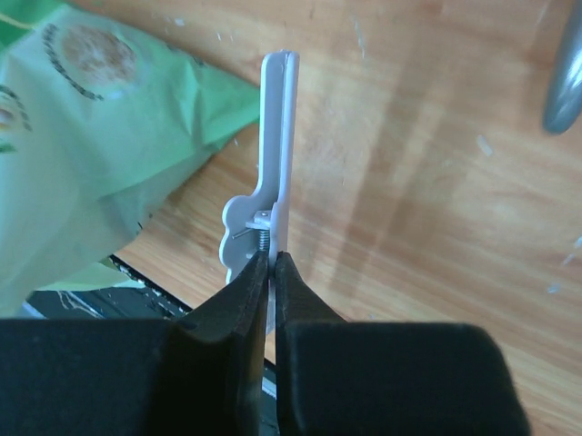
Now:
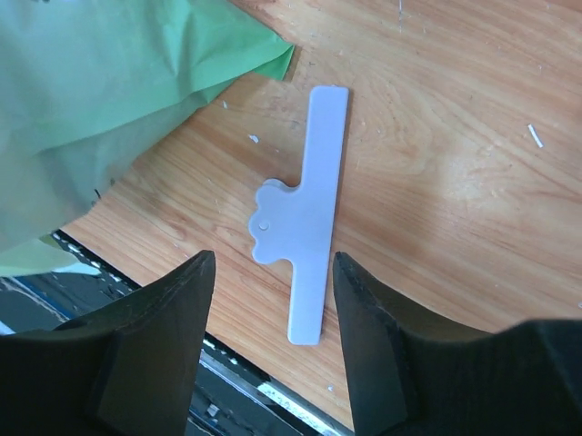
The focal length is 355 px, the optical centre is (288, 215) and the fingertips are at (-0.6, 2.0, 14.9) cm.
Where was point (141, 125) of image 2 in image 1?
[168, 173]
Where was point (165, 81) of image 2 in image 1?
[183, 140]
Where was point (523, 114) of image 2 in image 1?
[472, 128]
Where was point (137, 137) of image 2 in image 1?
[166, 182]
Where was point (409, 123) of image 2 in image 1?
[381, 144]
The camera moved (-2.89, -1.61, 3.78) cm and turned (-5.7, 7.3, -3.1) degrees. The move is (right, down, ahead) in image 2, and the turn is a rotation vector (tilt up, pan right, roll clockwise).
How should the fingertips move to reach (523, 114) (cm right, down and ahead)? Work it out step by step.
In image 1: (472, 128)
Lens distortion: small
Corrected for the turn = (472, 128) rotated by (5.7, -7.3, 3.1) degrees = (427, 104)
Parallax in x = 427 - 523 = -96 px
Pixels from centre = 427 - 288 = 139 px
Depth = (focal length * move right - pixels from centre * move ahead) / parallax = (355 * (-2.89) - 139 * 3.78) / (-96) = (-1025.95 - 525.42) / (-96) = -1551.37 / (-96) = 16.2 cm
Right of the camera: about 10.9 cm
Down from the camera: about -4.7 cm
From the fingertips = (right, down, depth) - fingertips = (10.9, -4.7, 16.2) - (-0.6, 2.0, 14.9) = (11.5, -6.7, 1.3) cm
Between the fingers? no
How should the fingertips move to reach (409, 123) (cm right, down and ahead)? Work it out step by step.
In image 1: (381, 144)
Lens distortion: small
Corrected for the turn = (381, 144) rotated by (5.7, -7.3, 3.1) degrees = (340, 113)
Parallax in x = 340 - 409 = -69 px
Pixels from centre = 340 - 288 = 52 px
Depth = (focal length * move right - pixels from centre * move ahead) / parallax = (355 * (-2.89) - 52 * 3.78) / (-69) = (-1025.95 - 196.56) / (-69) = -1222.51 / (-69) = 17.7 cm
Right of the camera = (x - centre x) * depth / focal length = (409 - 288) * 17.7 / 355 = 6.0 cm
Down from the camera = (y - centre y) * depth / focal length = (123 - 215) * 17.7 / 355 = -4.6 cm
From the fingertips = (right, down, depth) - fingertips = (6.0, -4.6, 17.7) - (-0.6, 2.0, 14.9) = (6.6, -6.6, 2.8) cm
Between the fingers? no
